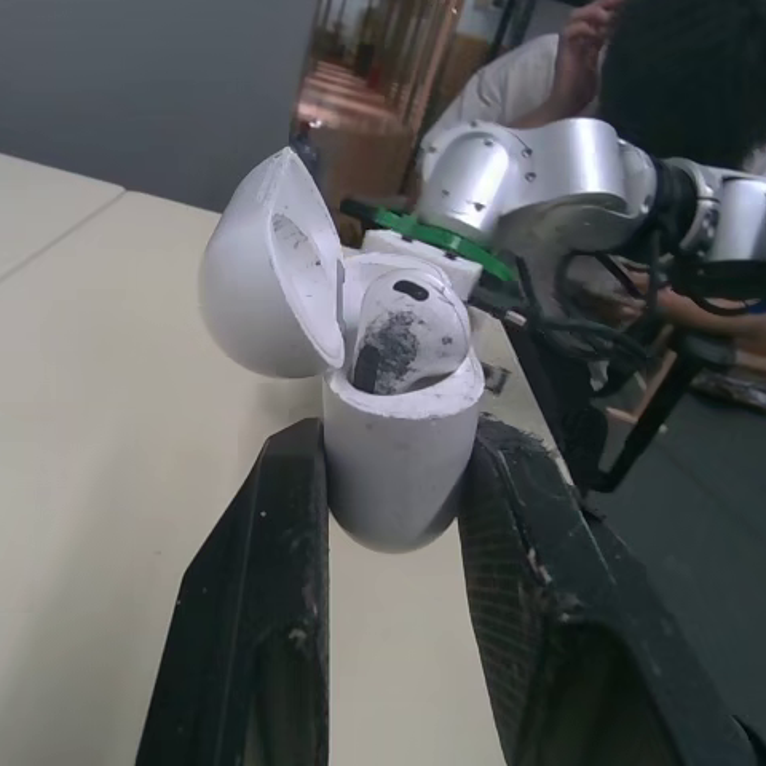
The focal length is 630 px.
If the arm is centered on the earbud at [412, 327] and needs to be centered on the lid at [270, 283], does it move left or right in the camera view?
left
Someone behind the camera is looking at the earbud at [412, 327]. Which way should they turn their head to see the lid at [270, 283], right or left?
left
